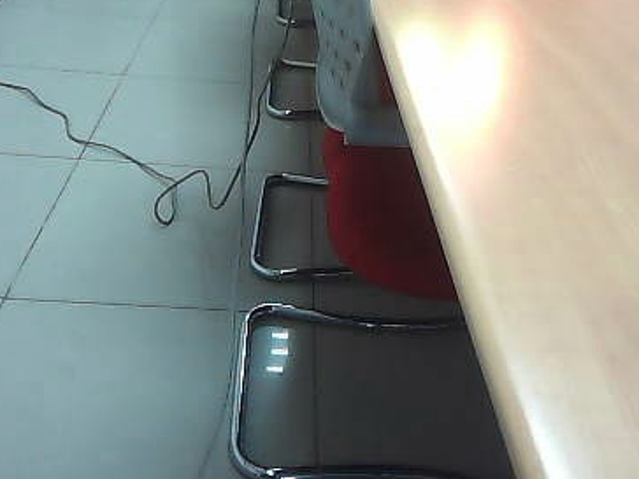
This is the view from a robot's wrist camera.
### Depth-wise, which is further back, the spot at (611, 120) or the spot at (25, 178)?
the spot at (25, 178)

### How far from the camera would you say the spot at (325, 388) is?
1.46 meters

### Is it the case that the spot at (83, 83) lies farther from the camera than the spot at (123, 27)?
no

